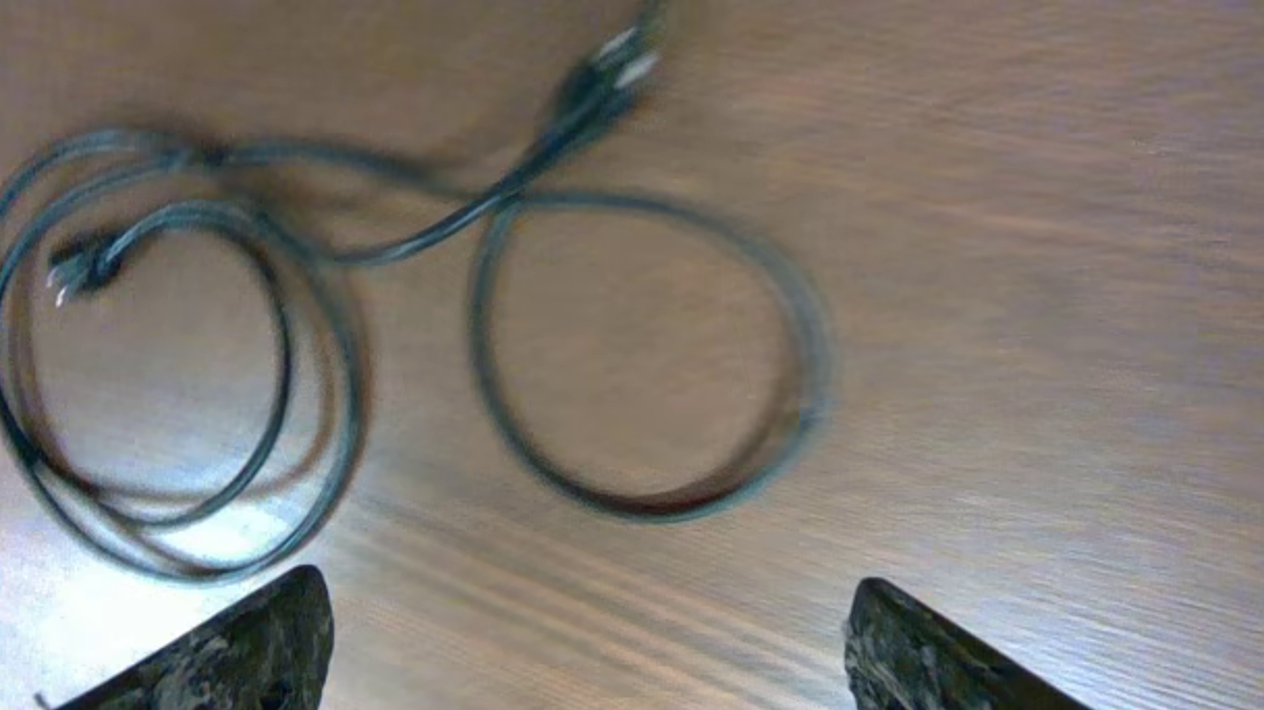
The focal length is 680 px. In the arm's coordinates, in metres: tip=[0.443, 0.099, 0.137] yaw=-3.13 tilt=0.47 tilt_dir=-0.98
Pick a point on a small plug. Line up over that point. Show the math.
Small plug: pixel (81, 268)
Going straight down, the gripper lands at: (709, 455)
Offset right in the image ≈ -0.291 m
Offset up in the image ≈ 0.074 m
Image right, in the arm's axes = (cos(yaw), sin(yaw)) = (cos(-3.13), sin(-3.13)) = (-1.000, -0.012)
Image up, in the arm's axes = (-sin(yaw), cos(yaw)) = (0.012, -1.000)
Move = offset right × image right + offset up × image up = -0.291 × (-1.000, -0.012) + 0.074 × (0.012, -1.000) = (0.292, -0.071) m
Goal = tip + move = (0.443, 0.099) + (0.292, -0.071) = (0.735, 0.028) m
Length of the move = √(0.292² + (-0.071)²) = 0.301 m
Lined up to begin with (within 0.02 m)? 0.301 ≥ 0.02, so no
